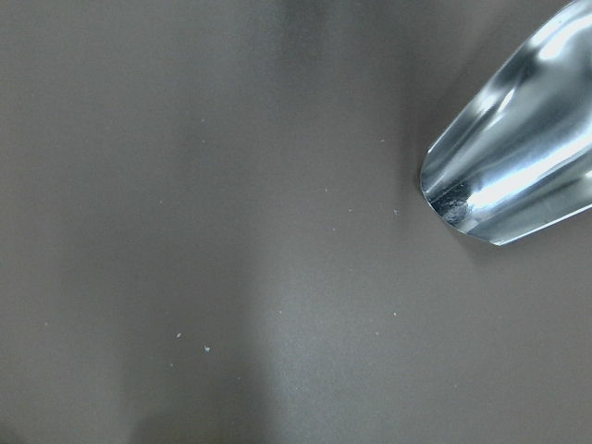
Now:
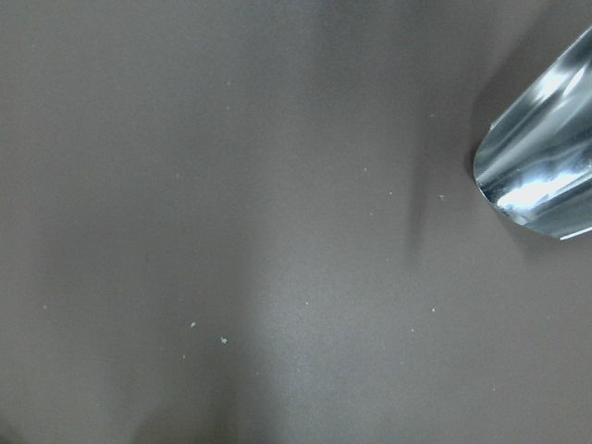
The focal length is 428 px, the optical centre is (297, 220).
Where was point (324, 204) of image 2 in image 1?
[291, 222]
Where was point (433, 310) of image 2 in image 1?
[394, 314]
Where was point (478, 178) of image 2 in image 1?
[427, 191]
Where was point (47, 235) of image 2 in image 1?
[48, 259]
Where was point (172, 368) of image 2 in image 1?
[161, 376]
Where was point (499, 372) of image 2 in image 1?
[460, 369]
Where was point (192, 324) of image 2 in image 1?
[178, 334]
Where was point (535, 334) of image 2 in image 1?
[489, 333]
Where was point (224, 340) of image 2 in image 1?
[207, 349]
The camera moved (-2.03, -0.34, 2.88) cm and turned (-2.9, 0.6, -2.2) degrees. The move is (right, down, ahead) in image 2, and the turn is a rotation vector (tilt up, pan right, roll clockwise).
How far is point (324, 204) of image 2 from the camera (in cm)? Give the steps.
Match in image 1: (291, 222)
Lens distortion: small
Without the rotation = (291, 222) rotated by (2.9, -0.6, 2.2) degrees = (287, 200)
Shift in x = 287 - 324 = -37 px
Pixels from centre = 287 - 297 = -10 px
Depth = (focal length * move right - pixels from centre * move ahead) / shift = (428 * (-2.03) - (-10) * 2.88) / (-37) = (-868.84 - (-28.8)) / (-37) = -840.04 / (-37) = 22.7 cm
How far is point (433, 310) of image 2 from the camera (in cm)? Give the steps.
Match in image 1: (394, 314)
Lens distortion: small
Without the rotation = (394, 314) rotated by (2.9, -0.6, 2.2) degrees = (385, 295)
Shift in x = 385 - 433 = -48 px
Pixels from centre = 385 - 297 = 88 px
Depth = (focal length * move right - pixels from centre * move ahead) / shift = (428 * (-2.03) - 88 * 2.88) / (-48) = (-868.84 - 253.44) / (-48) = -1122.28 / (-48) = 23.4 cm
